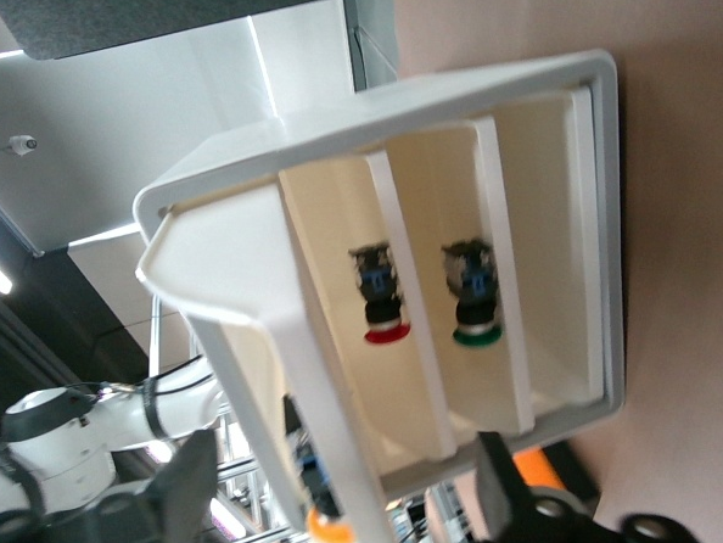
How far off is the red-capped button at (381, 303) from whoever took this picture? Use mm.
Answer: 377mm
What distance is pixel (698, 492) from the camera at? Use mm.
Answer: 321mm
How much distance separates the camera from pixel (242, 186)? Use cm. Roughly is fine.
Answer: 27cm
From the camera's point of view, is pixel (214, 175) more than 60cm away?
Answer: No
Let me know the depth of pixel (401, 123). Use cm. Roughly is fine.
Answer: 27cm
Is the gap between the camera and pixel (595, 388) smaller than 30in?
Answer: Yes
